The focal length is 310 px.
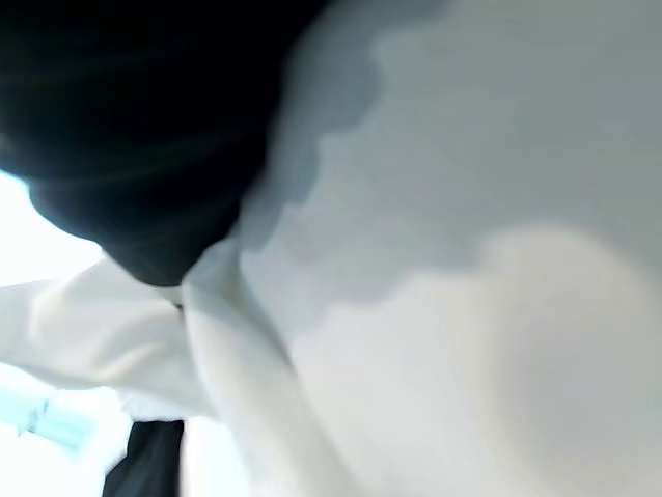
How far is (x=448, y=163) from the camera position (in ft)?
0.229

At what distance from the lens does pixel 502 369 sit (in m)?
0.063

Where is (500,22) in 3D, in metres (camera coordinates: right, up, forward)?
(0.045, 0.060, 0.086)

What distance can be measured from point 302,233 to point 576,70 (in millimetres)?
84

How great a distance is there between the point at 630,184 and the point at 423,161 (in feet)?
0.176

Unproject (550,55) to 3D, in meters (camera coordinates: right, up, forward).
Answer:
(0.058, 0.051, 0.085)

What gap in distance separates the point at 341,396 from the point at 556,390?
55mm

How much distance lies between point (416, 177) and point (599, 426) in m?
0.059

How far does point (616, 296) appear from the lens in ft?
0.187

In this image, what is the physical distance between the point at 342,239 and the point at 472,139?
0.044 metres

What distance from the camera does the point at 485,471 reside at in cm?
7.1

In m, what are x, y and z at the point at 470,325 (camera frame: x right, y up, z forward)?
(0.029, -0.016, 0.066)

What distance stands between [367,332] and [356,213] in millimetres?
32

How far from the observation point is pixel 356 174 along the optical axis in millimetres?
89

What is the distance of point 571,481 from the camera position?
0.197ft

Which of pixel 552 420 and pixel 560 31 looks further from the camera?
pixel 560 31

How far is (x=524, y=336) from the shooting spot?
0.062m

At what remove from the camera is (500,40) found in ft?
0.285

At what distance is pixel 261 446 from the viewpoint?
0.087 metres

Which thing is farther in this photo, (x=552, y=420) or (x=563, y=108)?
(x=563, y=108)

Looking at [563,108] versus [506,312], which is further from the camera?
[563,108]
